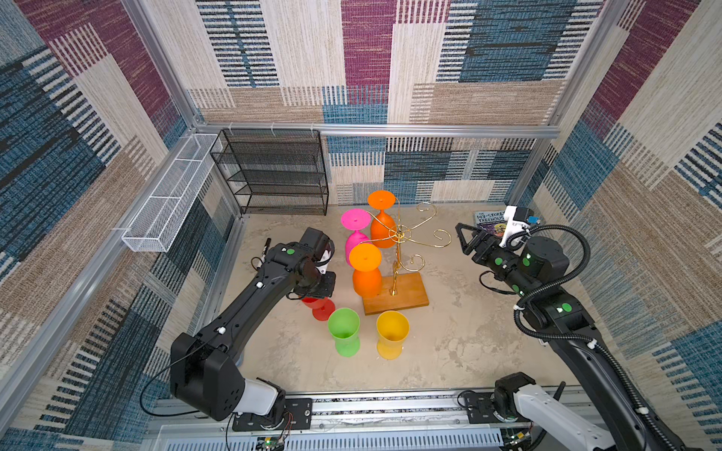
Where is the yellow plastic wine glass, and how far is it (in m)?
(393, 326), 0.792 m
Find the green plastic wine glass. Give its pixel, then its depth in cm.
(344, 323), 79.3 cm
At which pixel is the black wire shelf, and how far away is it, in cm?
(269, 172), 112.5 cm
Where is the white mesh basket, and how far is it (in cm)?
(155, 224), 72.0 cm
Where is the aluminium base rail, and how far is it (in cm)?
(338, 422), 73.9 cm
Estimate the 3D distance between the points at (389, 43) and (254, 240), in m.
0.823
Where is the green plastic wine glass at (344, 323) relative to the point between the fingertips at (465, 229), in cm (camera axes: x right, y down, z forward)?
-29.9, 26.1, 10.6
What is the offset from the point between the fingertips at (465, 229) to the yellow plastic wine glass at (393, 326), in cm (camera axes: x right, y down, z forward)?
-16.3, 27.0, 10.5
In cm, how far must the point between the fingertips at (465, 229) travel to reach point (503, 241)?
11.1
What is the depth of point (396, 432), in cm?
72.9
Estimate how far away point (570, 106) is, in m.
0.905
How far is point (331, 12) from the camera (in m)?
0.723
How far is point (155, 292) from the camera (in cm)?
77.4
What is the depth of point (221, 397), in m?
0.416
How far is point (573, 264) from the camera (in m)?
0.916
